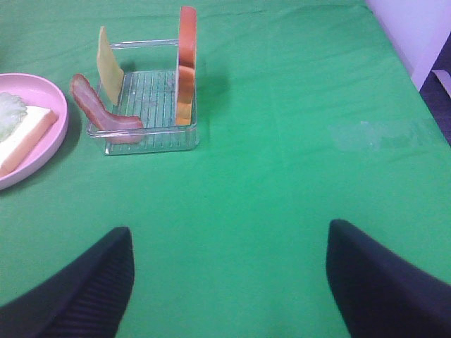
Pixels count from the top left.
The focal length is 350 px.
Q1. How much approach distance remains between the fingertips and the cheese at pixel (38, 120)?
Options: 357 mm | 729 mm
A1. 357 mm

Q2. how far till the fingertips are even with the bacon strip at pixel (87, 98)
Options: 576 mm | 325 mm
A2. 325 mm

Q3. Which side would I find the bacon strip at pixel (87, 98) on relative to my fingers, left or right?
Options: left | right
A3. left

